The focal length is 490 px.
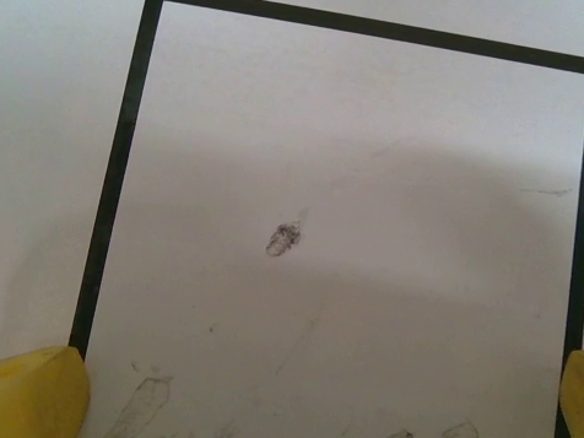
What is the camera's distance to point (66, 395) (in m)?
0.09

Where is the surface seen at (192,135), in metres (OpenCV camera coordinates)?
(-0.021, -0.018, 0.103)

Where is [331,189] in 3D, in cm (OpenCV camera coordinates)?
(0.8, -0.6, 10.2)

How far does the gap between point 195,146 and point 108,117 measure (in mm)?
20

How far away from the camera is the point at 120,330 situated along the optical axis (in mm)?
100

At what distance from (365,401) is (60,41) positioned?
9.9 cm

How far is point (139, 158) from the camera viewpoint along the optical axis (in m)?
0.10

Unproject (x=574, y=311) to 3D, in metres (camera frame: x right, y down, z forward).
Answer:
(0.059, 0.019, 0.099)

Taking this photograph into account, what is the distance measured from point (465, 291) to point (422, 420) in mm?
27

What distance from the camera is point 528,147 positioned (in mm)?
101

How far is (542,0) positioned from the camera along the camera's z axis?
0.10 metres

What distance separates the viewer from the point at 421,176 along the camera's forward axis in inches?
3.99

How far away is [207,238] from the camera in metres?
0.10

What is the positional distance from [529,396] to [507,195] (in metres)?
0.04

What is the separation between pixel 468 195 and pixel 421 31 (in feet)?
0.12

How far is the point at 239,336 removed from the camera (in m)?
0.10

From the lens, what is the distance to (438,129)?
0.10 meters

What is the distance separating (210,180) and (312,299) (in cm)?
3.2
